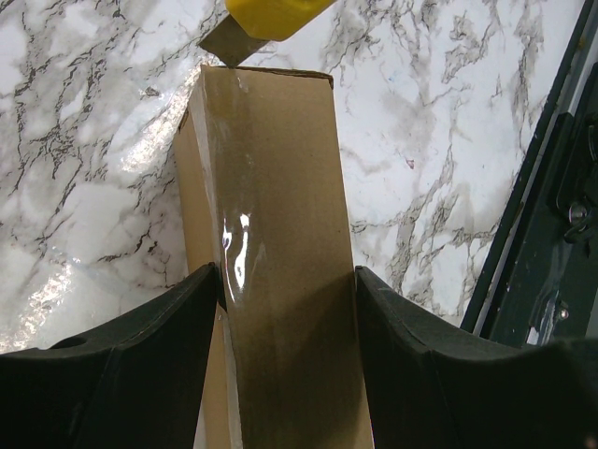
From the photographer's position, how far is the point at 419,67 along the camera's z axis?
0.287 m

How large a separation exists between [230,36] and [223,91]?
0.018 meters

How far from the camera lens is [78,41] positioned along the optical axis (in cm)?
18.4

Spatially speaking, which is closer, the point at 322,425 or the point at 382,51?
the point at 322,425

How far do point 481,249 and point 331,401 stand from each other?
23.5 cm

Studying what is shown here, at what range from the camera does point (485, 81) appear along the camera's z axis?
0.321m

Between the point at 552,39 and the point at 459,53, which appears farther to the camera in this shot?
the point at 552,39

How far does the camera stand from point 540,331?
33.5 cm

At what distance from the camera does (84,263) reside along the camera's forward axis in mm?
180

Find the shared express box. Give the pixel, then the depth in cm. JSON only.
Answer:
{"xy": [281, 235], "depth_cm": 12.3}

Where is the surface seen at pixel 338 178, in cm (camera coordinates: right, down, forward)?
(1.4, -1.9, 13.5)

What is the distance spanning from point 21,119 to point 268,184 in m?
0.138

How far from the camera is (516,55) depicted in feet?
1.125

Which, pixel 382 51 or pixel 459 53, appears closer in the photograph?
pixel 382 51

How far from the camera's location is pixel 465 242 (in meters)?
0.300

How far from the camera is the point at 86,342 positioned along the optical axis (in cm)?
7.4

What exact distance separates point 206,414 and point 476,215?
0.255m

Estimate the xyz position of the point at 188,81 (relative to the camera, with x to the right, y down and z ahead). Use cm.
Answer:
(-6.5, -8.4, 20.8)
